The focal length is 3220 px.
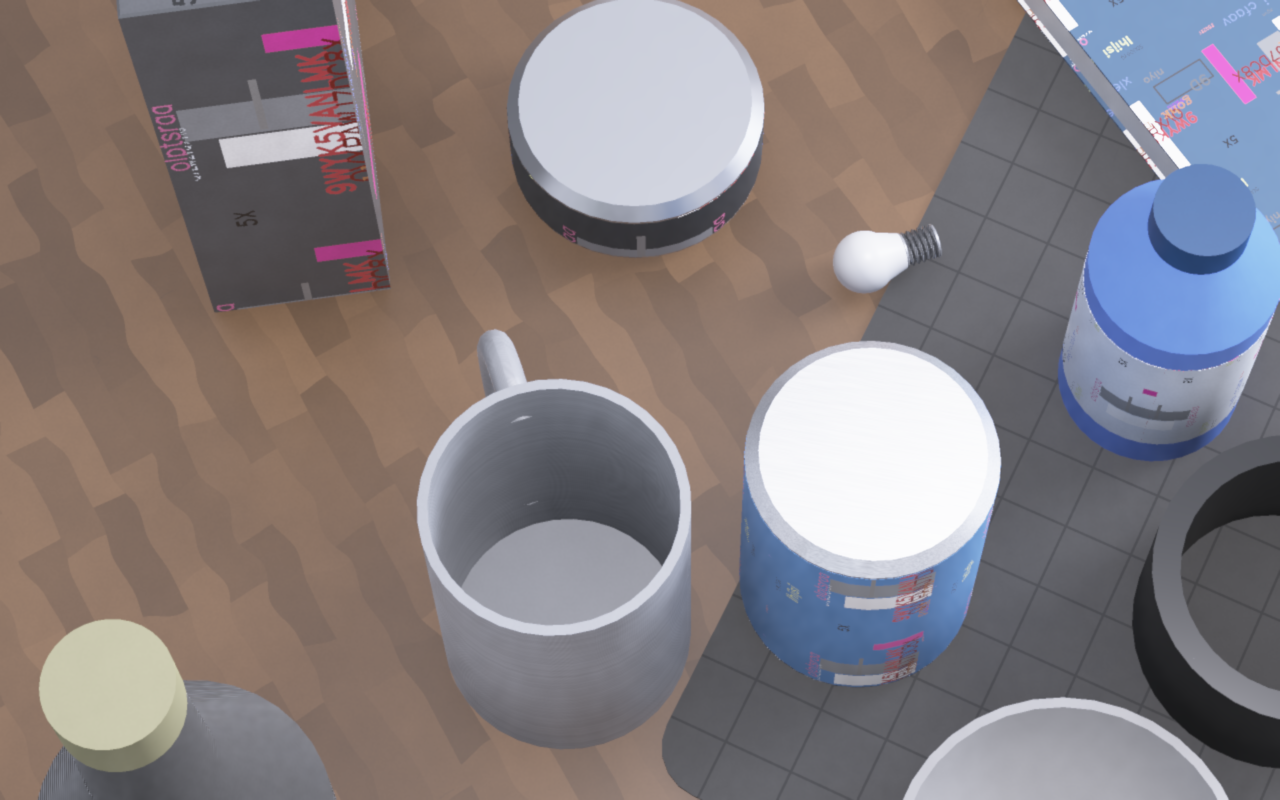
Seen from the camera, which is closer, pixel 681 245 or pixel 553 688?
pixel 553 688

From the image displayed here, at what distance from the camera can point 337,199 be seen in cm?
100.5

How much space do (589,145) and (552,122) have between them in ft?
0.049

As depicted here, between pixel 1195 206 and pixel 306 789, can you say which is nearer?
pixel 306 789

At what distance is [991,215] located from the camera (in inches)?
42.43

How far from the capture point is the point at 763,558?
3.119ft

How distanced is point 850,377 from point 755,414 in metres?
0.030

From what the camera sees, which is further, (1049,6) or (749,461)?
(1049,6)

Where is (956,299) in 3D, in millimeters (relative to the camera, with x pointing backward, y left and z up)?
(-1066, -105, 33)

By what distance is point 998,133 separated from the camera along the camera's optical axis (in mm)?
1090

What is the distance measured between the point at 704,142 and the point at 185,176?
0.177 m

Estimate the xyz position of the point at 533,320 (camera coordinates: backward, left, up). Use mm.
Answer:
(-1066, 35, 26)

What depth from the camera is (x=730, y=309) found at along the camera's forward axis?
106.7cm

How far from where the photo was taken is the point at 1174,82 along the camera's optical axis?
42.31 inches

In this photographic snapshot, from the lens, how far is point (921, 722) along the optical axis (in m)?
1.010

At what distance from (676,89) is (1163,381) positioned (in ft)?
0.632

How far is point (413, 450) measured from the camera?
1.049 metres
